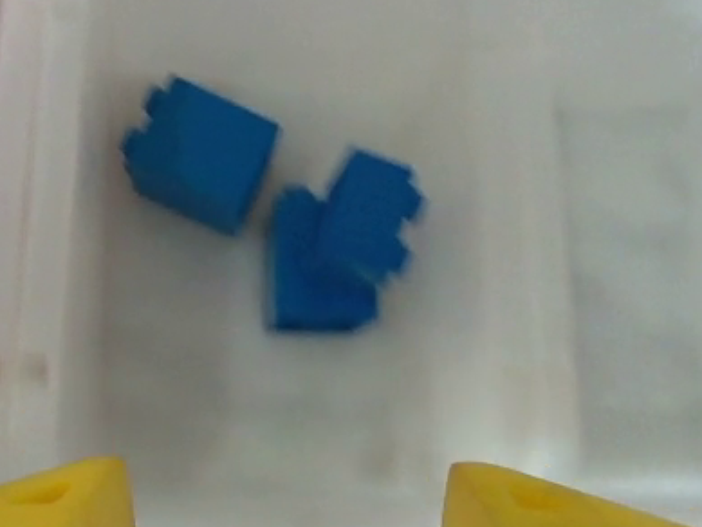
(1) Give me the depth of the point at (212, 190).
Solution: About 0.197 metres
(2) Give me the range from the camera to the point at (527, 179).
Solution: About 0.187 metres
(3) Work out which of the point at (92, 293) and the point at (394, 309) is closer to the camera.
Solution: The point at (92, 293)
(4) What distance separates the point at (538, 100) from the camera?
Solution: About 0.193 metres
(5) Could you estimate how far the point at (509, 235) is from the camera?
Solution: About 0.184 metres
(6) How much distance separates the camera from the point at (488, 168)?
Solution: About 0.187 metres
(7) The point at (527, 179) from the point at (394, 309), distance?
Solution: About 0.078 metres
